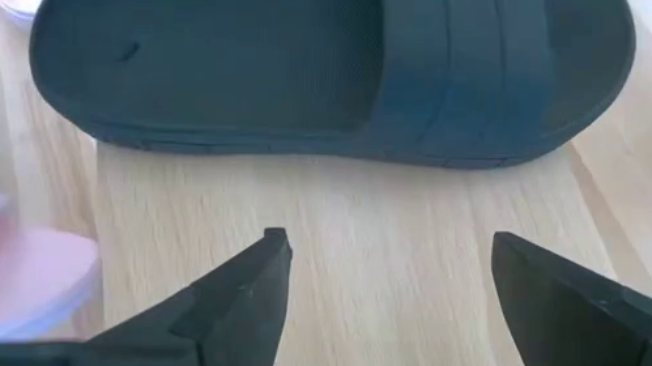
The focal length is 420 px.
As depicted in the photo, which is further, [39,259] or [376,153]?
[39,259]

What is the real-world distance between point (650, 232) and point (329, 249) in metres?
0.303

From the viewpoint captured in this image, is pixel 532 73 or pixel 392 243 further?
pixel 392 243

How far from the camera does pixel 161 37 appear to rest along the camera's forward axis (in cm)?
17.4

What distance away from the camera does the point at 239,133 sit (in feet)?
0.541

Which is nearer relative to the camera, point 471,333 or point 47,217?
point 471,333

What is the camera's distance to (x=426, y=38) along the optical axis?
0.133 metres

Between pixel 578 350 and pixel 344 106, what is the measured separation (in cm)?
12.1

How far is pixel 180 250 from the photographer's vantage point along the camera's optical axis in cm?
16.4

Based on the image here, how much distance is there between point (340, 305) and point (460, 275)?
48 millimetres

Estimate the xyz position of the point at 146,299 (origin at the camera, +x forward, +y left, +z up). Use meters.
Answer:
(0.158, 0.064, -0.042)

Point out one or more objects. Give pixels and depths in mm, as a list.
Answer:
- black slide (337,49): 175 mm

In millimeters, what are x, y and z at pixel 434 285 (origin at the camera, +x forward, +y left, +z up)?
(160, -42, -39)

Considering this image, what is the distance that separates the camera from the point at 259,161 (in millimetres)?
176

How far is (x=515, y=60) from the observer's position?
142 millimetres

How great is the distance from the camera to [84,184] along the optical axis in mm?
330

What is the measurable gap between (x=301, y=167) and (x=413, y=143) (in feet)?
0.157

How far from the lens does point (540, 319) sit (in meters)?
0.080
